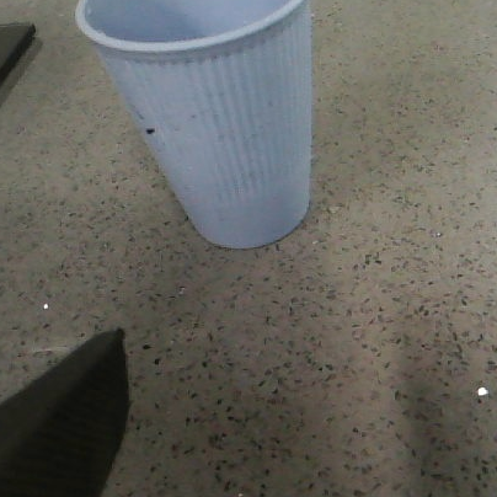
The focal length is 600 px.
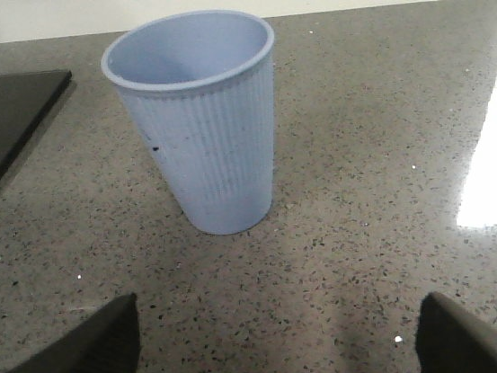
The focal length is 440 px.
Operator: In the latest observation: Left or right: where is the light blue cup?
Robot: Left.
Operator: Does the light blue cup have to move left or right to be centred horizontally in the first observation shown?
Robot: Right.
